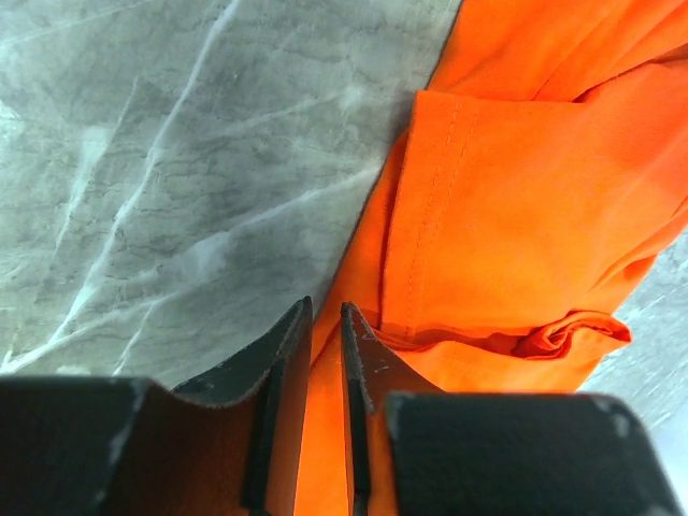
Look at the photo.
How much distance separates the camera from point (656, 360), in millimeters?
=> 420 mm
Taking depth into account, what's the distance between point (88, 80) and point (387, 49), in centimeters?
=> 8.2 cm
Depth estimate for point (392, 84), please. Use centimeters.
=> 13.3 cm
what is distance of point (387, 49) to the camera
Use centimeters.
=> 12.7 cm
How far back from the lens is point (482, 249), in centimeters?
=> 16.7 cm
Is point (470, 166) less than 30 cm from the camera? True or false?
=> True
